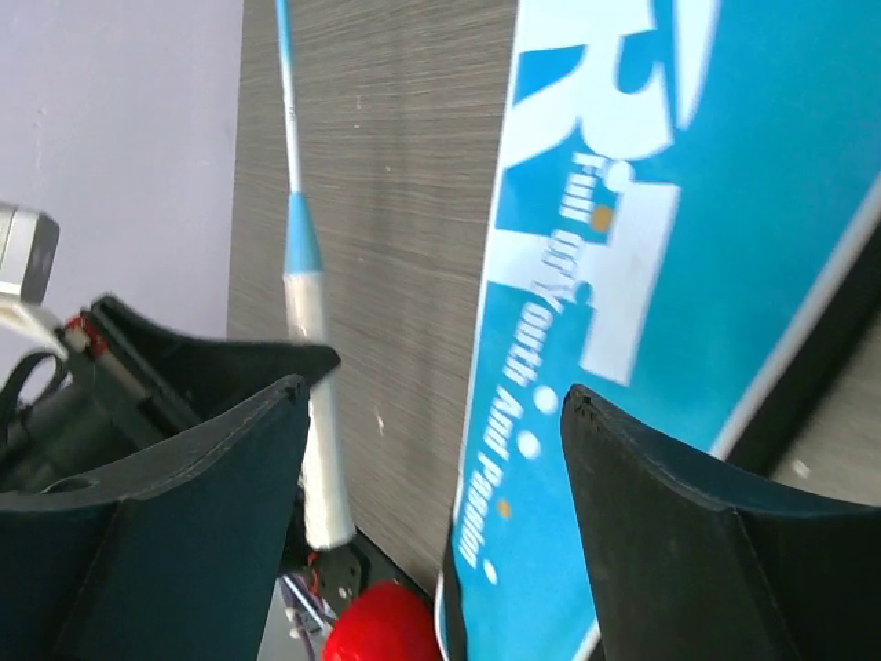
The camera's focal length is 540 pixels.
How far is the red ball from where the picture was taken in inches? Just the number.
13.3

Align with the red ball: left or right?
left

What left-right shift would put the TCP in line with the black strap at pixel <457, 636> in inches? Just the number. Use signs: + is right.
0.5

